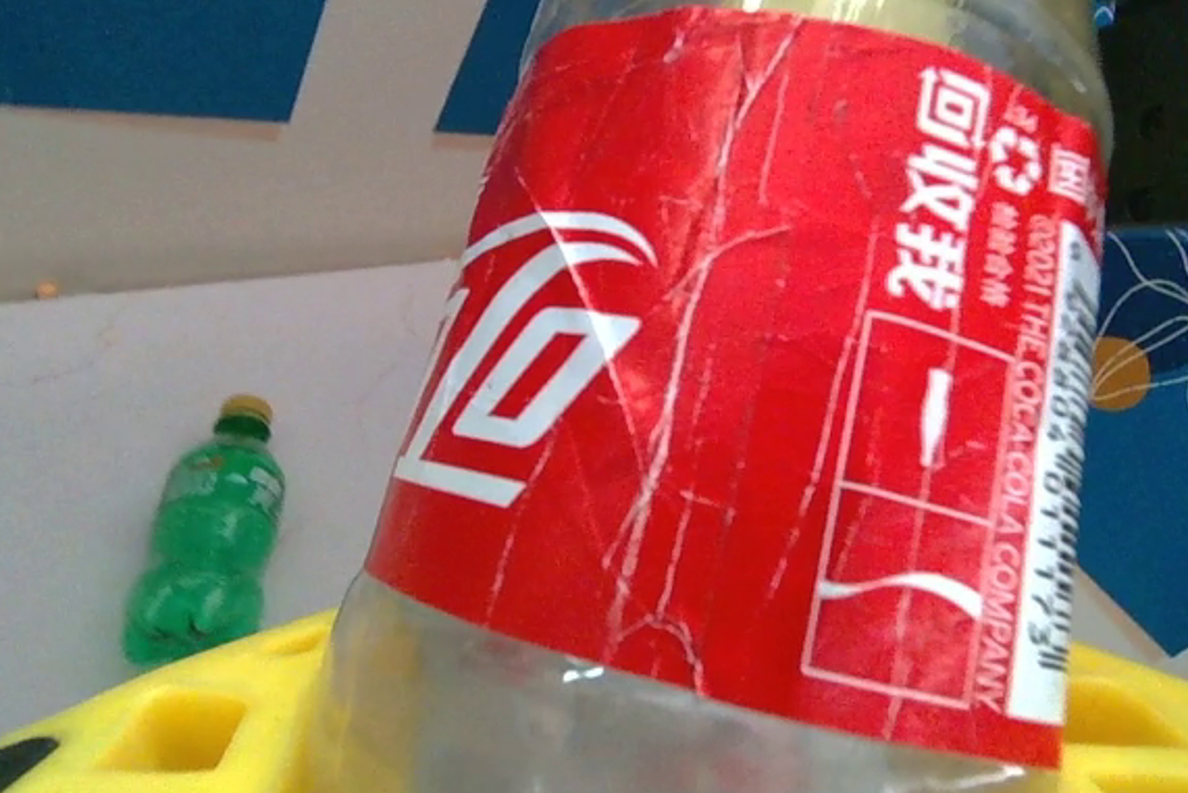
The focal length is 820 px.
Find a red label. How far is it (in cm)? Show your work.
Location: (756, 425)
Endpoints: (704, 694), (870, 30)
Span in pixels = sqrt((870 - 704)^2 + (694 - 30)^2) = 684 px
True span ≈ 5.3 cm
Distance from the camera = focal length * true span / span in pixels = 820 * 5.3 / 684 = 6.4 cm
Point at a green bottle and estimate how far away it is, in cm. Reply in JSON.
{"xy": [204, 529], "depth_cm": 40.7}
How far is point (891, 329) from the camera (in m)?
0.06
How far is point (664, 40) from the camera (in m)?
0.07
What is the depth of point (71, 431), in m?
0.47
